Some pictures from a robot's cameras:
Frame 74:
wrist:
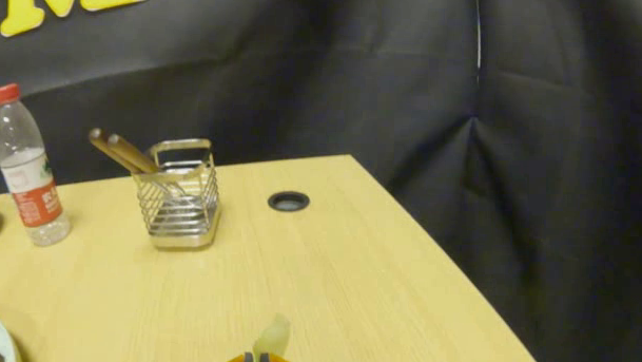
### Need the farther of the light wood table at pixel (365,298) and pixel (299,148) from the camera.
Pixel (299,148)

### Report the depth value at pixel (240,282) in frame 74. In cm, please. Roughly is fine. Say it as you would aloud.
Thirty-one centimetres

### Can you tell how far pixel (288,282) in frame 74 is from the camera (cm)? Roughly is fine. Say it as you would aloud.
Thirty-two centimetres

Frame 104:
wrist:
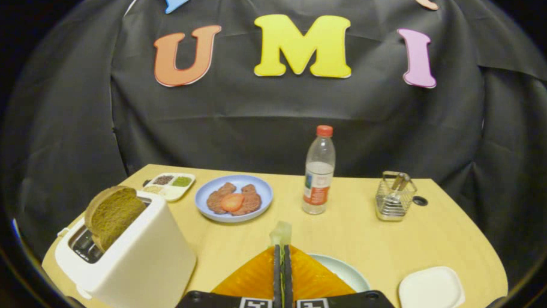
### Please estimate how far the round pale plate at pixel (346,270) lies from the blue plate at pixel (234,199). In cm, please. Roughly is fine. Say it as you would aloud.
Thirty-two centimetres

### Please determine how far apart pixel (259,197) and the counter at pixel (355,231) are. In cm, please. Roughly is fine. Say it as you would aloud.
Twenty-five centimetres

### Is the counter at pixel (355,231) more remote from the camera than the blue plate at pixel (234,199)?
No

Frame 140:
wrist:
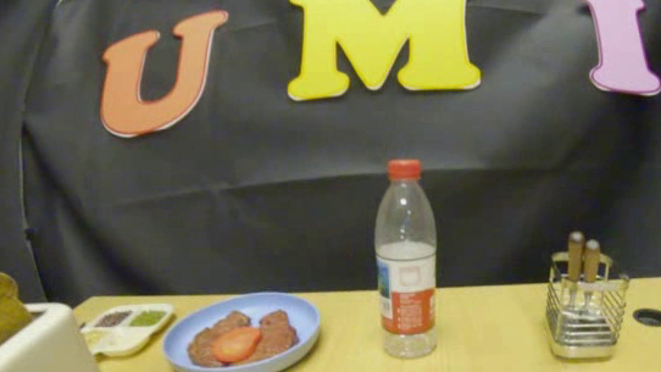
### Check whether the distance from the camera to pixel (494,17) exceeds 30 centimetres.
Yes

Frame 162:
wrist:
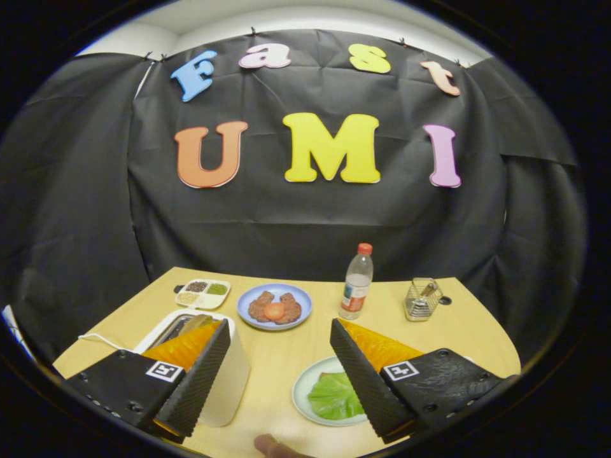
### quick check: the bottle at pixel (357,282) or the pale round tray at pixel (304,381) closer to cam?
The pale round tray

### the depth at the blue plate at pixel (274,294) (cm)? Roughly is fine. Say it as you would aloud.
Fifty-seven centimetres

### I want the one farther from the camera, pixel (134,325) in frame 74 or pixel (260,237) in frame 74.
Pixel (260,237) in frame 74

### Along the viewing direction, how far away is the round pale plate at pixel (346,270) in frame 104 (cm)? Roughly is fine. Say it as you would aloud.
Twenty-three centimetres

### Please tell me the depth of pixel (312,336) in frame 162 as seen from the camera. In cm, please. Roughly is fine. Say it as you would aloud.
Forty-two centimetres

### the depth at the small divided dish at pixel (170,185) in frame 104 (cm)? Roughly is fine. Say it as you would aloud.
Fifty-three centimetres

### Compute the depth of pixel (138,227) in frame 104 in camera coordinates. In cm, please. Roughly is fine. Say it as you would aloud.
Sixteen centimetres

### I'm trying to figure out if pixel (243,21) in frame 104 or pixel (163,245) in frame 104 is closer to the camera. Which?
Pixel (163,245) in frame 104

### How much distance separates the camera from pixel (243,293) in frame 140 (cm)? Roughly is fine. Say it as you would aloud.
Seventy-seven centimetres

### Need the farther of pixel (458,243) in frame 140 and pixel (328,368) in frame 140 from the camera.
Pixel (458,243) in frame 140

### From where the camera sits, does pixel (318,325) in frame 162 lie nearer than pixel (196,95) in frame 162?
Yes

